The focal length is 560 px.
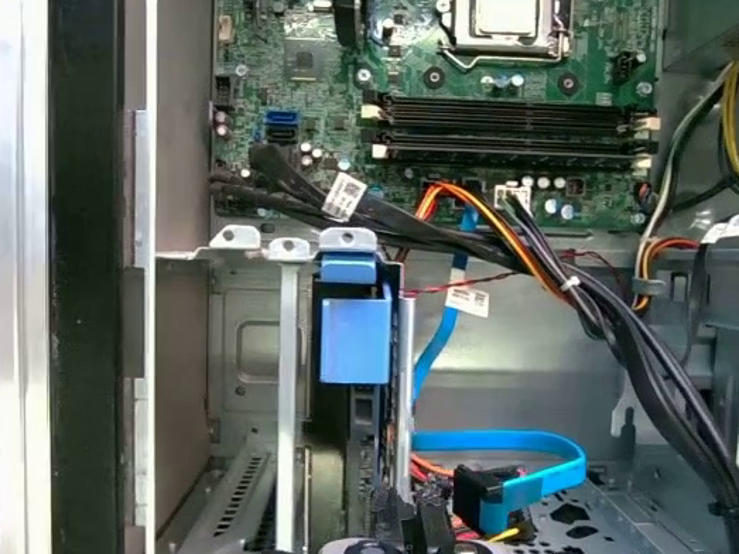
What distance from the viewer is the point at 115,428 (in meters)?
0.155

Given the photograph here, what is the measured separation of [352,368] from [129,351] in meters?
0.065

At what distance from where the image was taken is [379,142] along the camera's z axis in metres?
0.292

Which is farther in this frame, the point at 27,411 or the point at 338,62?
the point at 27,411

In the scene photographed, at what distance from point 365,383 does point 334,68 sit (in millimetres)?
198

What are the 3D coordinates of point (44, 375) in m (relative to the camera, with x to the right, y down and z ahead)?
(-0.192, 0.058, 0.328)

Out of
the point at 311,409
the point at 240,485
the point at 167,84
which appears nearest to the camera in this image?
the point at 311,409

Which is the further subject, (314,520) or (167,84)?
(167,84)

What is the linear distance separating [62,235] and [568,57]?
0.893 ft

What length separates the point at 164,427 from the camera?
0.236m

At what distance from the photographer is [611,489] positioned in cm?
32.1

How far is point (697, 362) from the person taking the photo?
1.058 ft

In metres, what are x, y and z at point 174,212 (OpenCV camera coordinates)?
(-0.085, -0.028, 0.245)

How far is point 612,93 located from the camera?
312 millimetres

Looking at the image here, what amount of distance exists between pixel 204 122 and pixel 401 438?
0.198m

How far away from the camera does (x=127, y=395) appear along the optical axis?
0.159 metres

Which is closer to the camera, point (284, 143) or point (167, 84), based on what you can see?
point (167, 84)

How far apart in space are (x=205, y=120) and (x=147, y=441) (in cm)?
18.8

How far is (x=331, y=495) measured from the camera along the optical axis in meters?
0.179

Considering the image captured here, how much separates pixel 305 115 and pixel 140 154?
0.160 m

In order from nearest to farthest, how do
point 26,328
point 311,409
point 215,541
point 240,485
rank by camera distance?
point 311,409, point 215,541, point 240,485, point 26,328

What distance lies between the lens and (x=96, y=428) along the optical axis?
154 millimetres

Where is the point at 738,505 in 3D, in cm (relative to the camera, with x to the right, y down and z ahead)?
(13.6, 8.4, 20.0)
